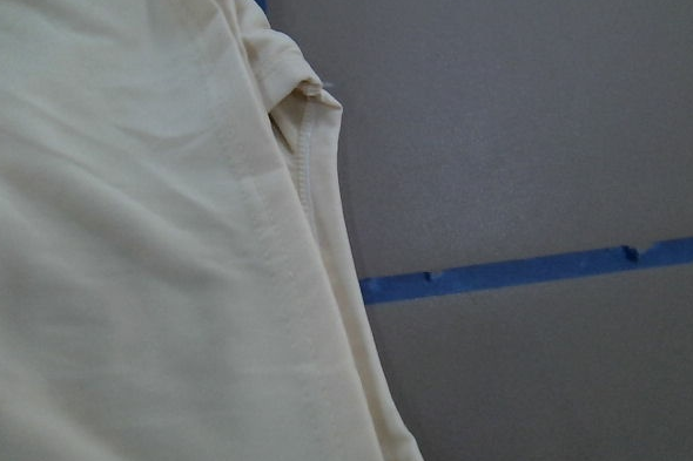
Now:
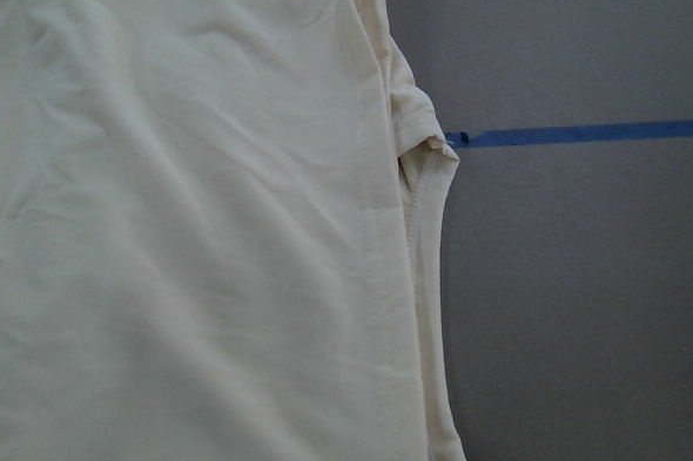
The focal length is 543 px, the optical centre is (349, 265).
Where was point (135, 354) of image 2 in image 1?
out of view
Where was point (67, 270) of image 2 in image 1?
out of view
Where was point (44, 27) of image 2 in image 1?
out of view
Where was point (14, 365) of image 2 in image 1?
out of view
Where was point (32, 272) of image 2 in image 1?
out of view
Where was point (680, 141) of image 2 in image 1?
out of view
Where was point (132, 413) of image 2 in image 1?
out of view
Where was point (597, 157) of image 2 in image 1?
out of view
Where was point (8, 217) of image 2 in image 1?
out of view
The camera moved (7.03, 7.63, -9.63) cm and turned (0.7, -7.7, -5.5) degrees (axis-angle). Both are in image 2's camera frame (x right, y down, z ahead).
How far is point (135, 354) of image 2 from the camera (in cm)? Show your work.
In image 1: out of view, so can't triangulate
Depth: about 23.3 cm
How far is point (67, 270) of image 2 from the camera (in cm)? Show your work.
In image 1: out of view, so can't triangulate
Depth: about 25.3 cm
